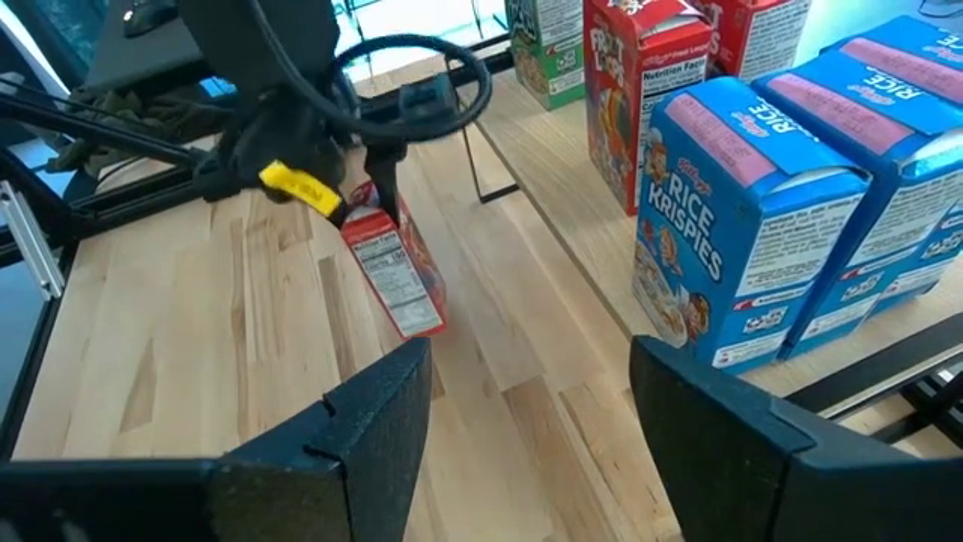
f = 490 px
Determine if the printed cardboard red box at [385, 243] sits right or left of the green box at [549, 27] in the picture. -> left
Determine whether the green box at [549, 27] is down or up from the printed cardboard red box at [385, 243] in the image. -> up
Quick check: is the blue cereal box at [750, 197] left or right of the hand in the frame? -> right
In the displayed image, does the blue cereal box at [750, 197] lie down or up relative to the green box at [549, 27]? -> down
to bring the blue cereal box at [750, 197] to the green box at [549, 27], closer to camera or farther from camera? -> farther
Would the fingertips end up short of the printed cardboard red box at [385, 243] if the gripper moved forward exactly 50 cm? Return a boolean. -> false
